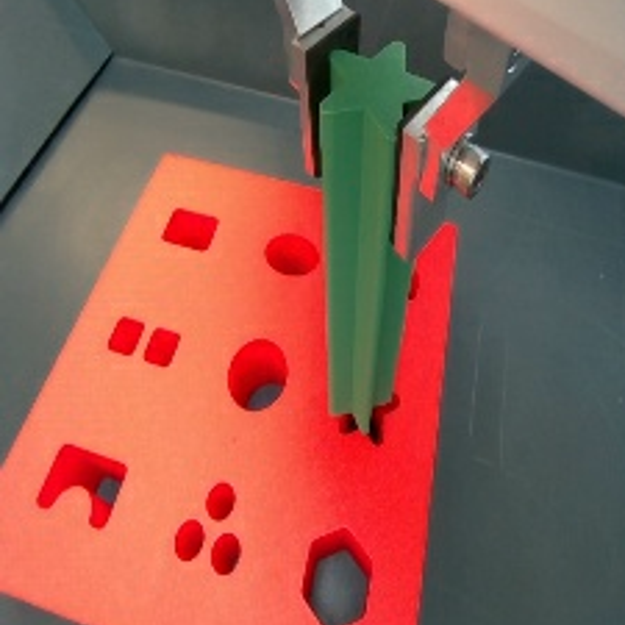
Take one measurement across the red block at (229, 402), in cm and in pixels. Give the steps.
Real size ≈ 22.7 cm
Endpoints: (46, 384), (436, 424)
Size in pixels = √((436 - 46)² + (424 - 384)²) = 392 px
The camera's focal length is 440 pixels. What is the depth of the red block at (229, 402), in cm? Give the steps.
Depth = focal length × real size / size in pixels = 440 × 22.7 / 392 = 25.5 cm
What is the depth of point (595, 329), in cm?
32.9
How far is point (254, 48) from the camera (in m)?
0.41
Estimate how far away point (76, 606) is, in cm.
20.4
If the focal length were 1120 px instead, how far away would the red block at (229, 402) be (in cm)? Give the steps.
Depth = focal length × real size / size in pixels = 1120 × 22.7 / 392 = 64.9 cm
